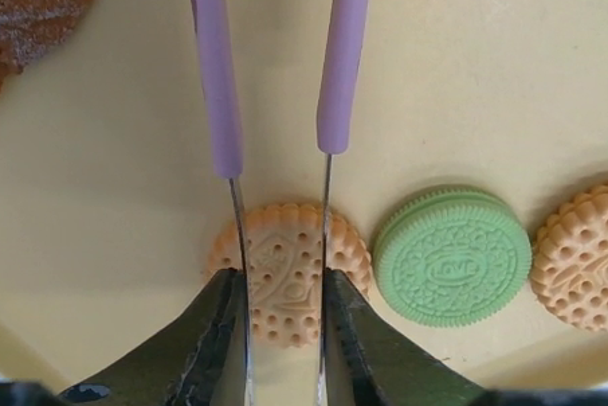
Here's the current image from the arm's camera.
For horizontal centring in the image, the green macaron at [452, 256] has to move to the left.
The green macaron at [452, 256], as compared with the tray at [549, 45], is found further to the left in the image.
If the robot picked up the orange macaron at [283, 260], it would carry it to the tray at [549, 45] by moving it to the right in the frame.
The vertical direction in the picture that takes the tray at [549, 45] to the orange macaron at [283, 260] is down.
